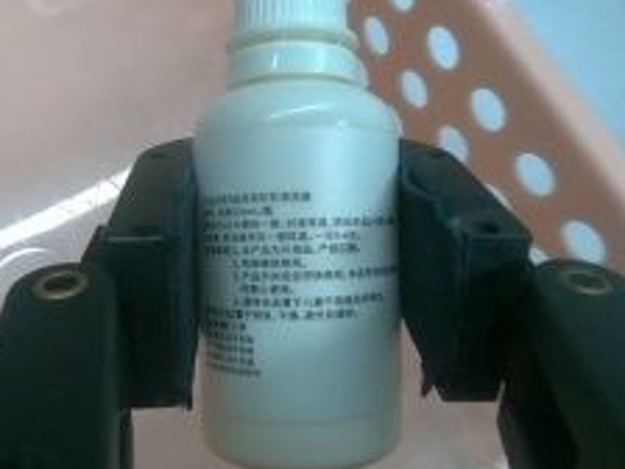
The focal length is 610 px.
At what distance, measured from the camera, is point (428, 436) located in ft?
0.548

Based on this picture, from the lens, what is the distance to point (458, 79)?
121 mm

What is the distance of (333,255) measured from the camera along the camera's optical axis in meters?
0.078

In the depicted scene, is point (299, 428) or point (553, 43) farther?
point (553, 43)

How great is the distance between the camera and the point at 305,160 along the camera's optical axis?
0.256 feet

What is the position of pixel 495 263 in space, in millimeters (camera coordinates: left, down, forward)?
(-20, 3, 69)

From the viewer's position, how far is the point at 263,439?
0.089 metres

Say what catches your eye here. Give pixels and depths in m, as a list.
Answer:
- small white dropper bottle (297, 258): 0.078 m

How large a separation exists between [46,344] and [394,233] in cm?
4.7

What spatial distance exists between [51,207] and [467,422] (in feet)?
0.427

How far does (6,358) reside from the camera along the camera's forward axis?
2.38 inches

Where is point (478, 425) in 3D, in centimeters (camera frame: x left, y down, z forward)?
(-4.5, 5.2, 17.0)

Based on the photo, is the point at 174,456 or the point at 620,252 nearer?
the point at 620,252

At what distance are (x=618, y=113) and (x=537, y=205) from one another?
10.5cm

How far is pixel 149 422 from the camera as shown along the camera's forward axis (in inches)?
6.16

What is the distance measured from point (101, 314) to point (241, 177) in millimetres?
25

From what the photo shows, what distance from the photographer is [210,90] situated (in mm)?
182

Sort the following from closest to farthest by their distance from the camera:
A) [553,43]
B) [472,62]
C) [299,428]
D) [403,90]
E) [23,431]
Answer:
[23,431] → [299,428] → [472,62] → [403,90] → [553,43]
